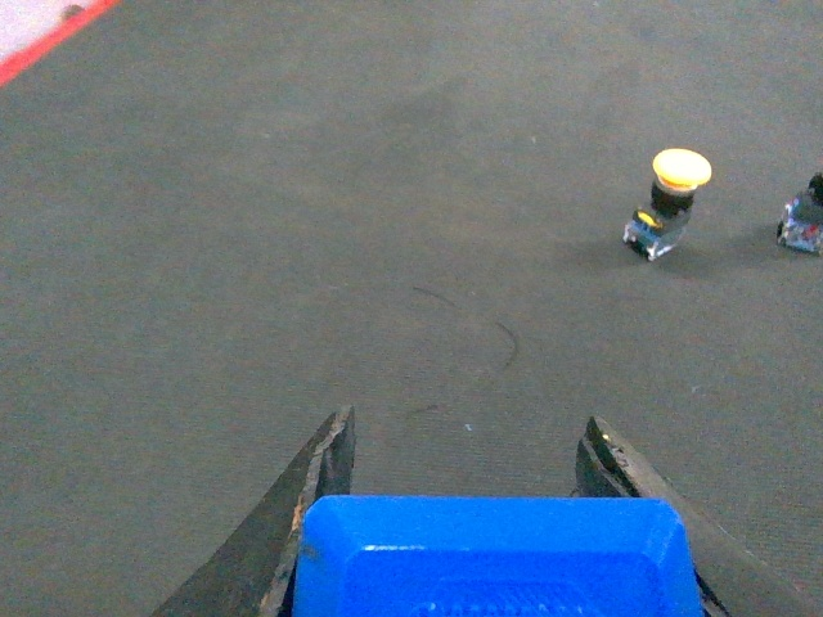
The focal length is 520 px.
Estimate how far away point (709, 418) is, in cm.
32.3
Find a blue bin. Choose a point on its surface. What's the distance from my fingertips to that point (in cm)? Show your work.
Where the fingertips would meet: pixel (470, 439), depth ≈ 10.0 cm
Blue bin: pixel (378, 555), depth ≈ 5.7 cm
Forward = object depth - fingertip depth = 5.7 - 10.0 = -4.3 cm
Right of the fingertips ≈ -1.4 cm
Down from the fingertips ≈ 0.3 cm
Distance = √(forward² + right² + down²) = √((-4.3)² + (-1.4)² + 0.3²) = 4.5 cm
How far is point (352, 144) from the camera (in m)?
0.55
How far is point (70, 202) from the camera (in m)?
0.48
